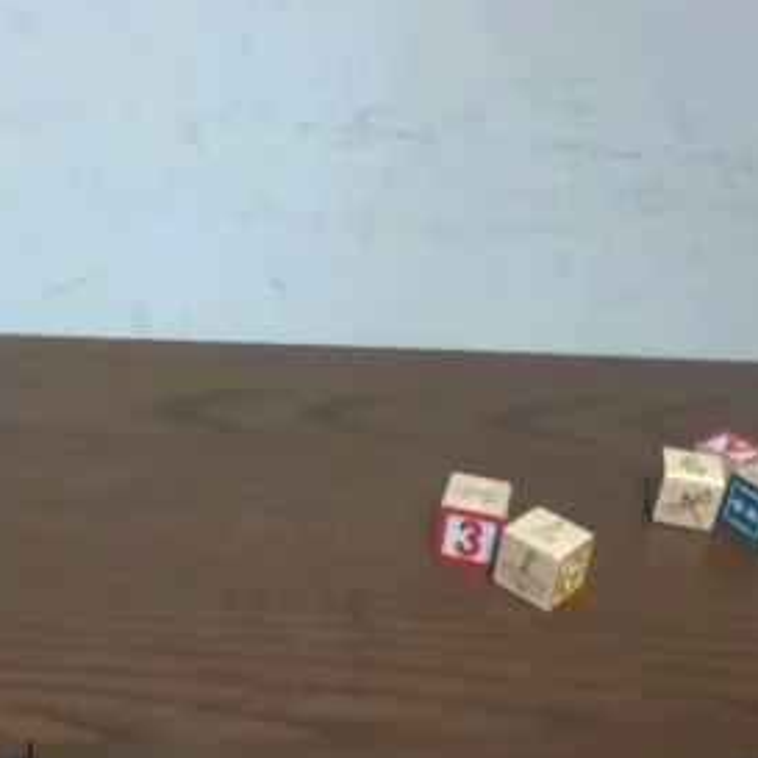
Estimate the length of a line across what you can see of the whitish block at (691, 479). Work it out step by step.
Real span ≈ 3.8 cm
Opposite edges: (684, 527), (696, 453)
Apparent span = √((696 - 684)² + (527 - 453)²) = 75 px
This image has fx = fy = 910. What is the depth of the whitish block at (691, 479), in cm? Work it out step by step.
Distance from the camera = focal length · real span / apparent span = 910 · 3.8 / 75 = 46.1 cm
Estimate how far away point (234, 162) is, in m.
0.54
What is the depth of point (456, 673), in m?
0.36
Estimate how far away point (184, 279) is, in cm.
57.4
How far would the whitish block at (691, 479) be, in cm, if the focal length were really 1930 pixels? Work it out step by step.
Distance from the camera = focal length · real span / apparent span = 1930 · 3.8 / 75 = 97.8 cm
